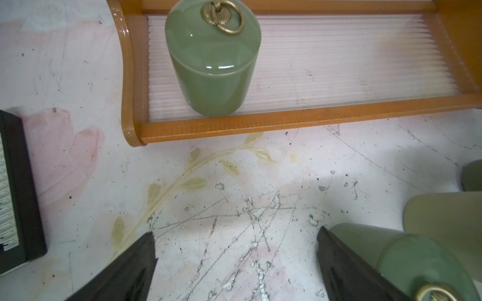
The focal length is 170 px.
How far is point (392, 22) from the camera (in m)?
0.29
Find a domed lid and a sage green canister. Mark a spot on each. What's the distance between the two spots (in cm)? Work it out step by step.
Domed lid: at (215, 49), depth ≈ 11.9 cm
Sage green canister: at (213, 31), depth ≈ 11.7 cm
Difference across the image ≈ 1.1 cm
Depth difference = 11.9 - 11.7 = 0.2 cm
Distance = sqrt(difference across the image^2 + depth difference^2) = sqrt(1.1^2 + 0.2^2) = 1.1 cm
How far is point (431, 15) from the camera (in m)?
0.29
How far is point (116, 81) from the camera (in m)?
0.21
